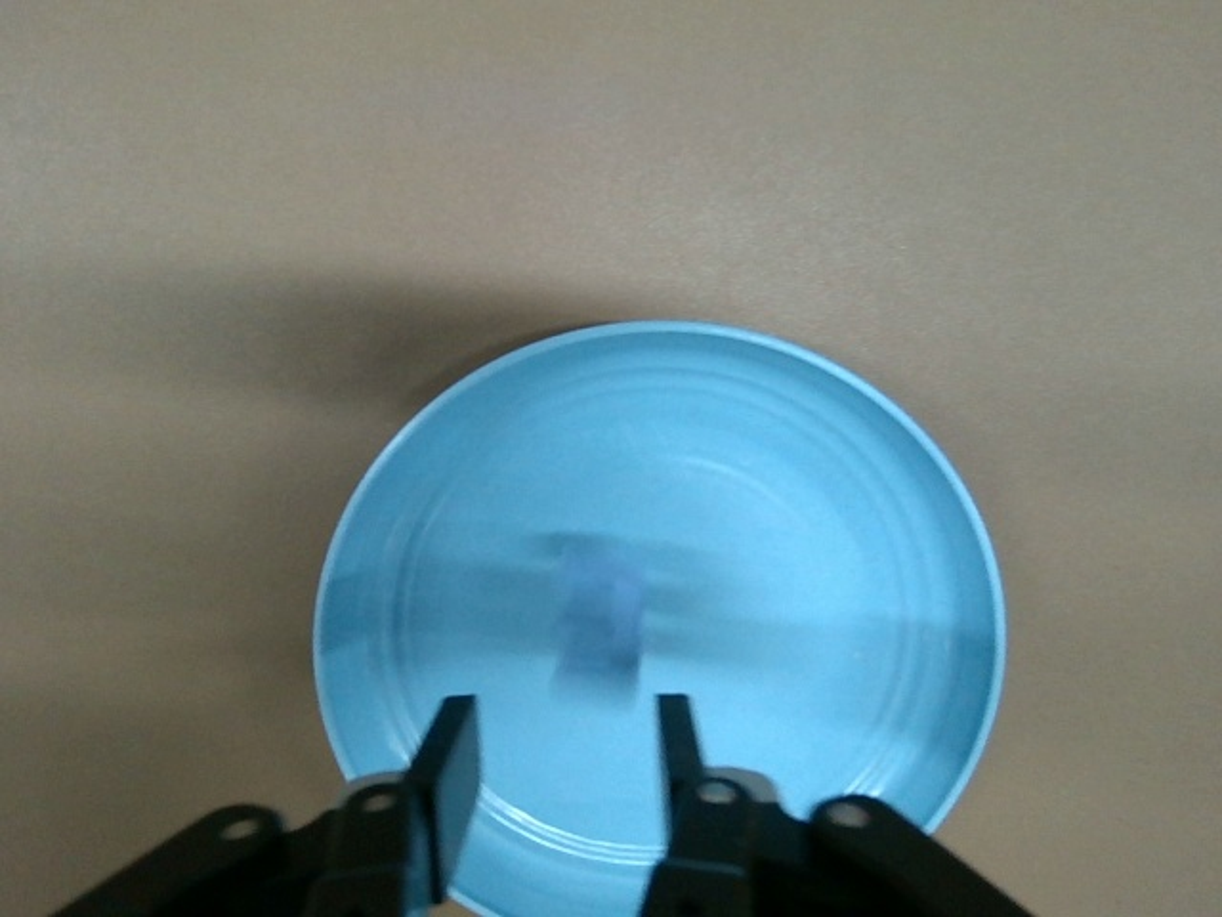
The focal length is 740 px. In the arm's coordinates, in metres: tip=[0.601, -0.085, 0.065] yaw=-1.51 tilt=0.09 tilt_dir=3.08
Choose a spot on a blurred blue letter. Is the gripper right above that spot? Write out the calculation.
Blurred blue letter: at (598, 614)
Spot straight below the gripper: (580, 613)
Error right in the image ≈ 0.005 m
Error up in the image ≈ 0.000 m
Image right, in the arm's axes = (cos(yaw), sin(yaw)) = (cos(-1.51), sin(-1.51)) = (0.061, -0.998)
Image up, in the arm's axes = (-sin(yaw), cos(yaw)) = (0.998, 0.061)
Move = error right * image right + error up * image up = 0.005 * (0.061, -0.998) + 0.000 * (0.998, 0.061) = (0.000, -0.005) m
Goal = tip + move = (0.601, -0.085) + (0.000, -0.005) = (0.601, -0.090) m
Length of the move = sqrt(0.000^2 + (-0.005)^2) = 0.005 m
Lined up (within 0.02 m)? 0.005 < 0.02, so yes
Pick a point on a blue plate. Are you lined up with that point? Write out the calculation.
Blue plate: at (800, 575)
Spot straight below the gripper: (580, 613)
Error right in the image ≈ 0.067 m
Error up in the image ≈ 0.011 m
Image right, in the arm's axes = (cos(yaw), sin(yaw)) = (cos(-1.51), sin(-1.51)) = (0.061, -0.998)
Image up, in the arm's axes = (-sin(yaw), cos(yaw)) = (0.998, 0.061)
Move = error right * image right + error up * image up = 0.067 * (0.061, -0.998) + 0.011 * (0.998, 0.061) = (0.015, -0.066) m
Goal = tip + move = (0.601, -0.085) + (0.015, -0.066) = (0.616, -0.151) m
Length of the move = sqrt(0.015^2 + (-0.066)^2) = 0.068 m
Lined up (within 0.02 m)? 0.068 >= 0.02, so no
